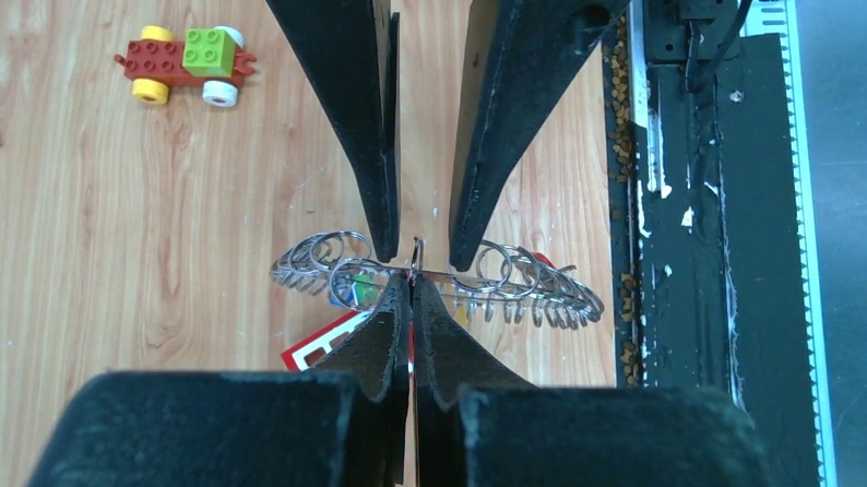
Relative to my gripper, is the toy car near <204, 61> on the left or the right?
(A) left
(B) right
(A) left
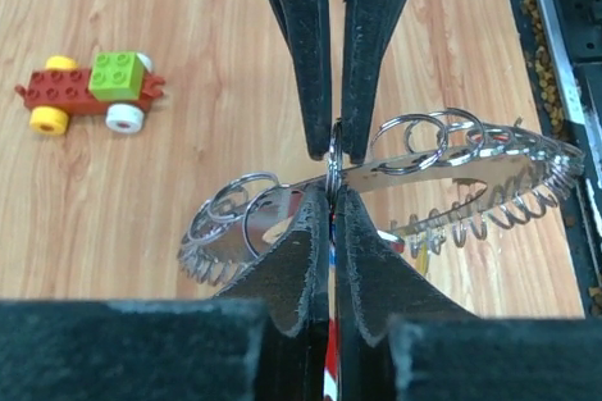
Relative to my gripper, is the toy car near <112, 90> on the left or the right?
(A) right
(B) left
(B) left
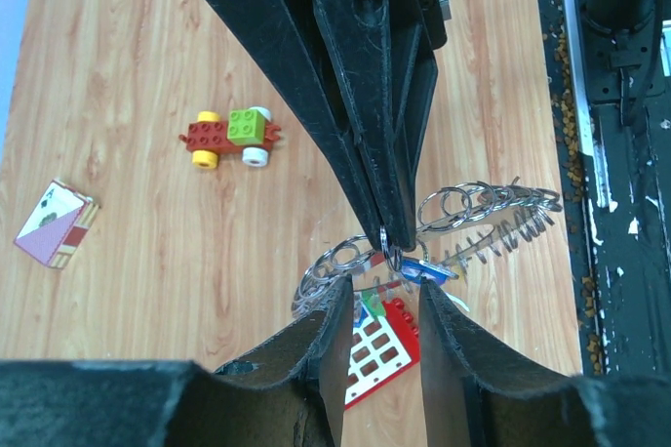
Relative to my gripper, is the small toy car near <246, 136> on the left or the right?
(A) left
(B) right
(A) left
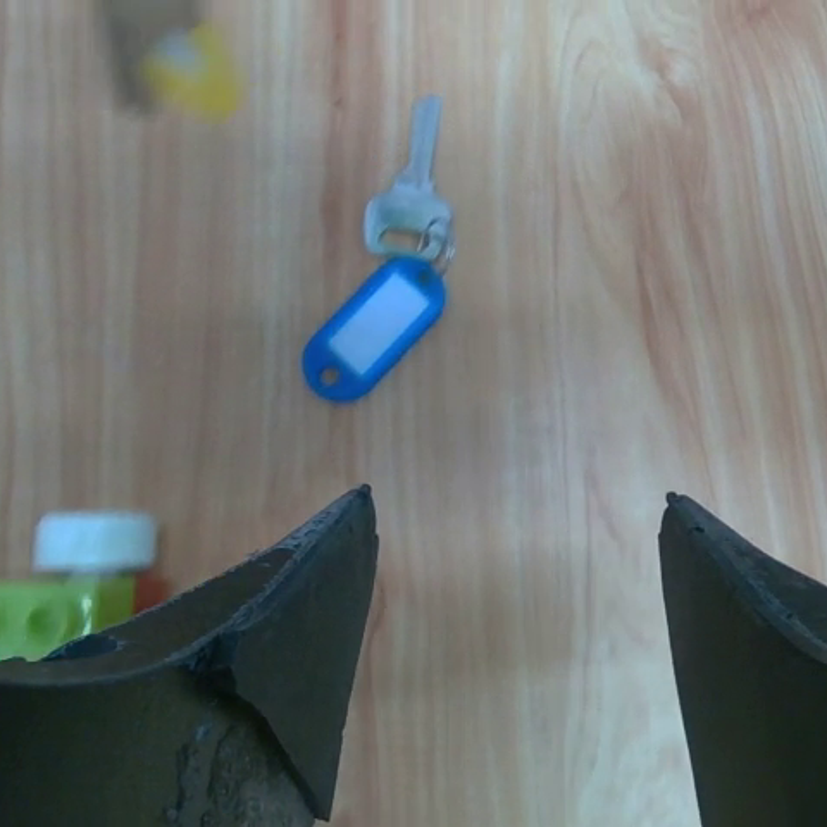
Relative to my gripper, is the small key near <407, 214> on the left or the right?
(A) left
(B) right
(A) left
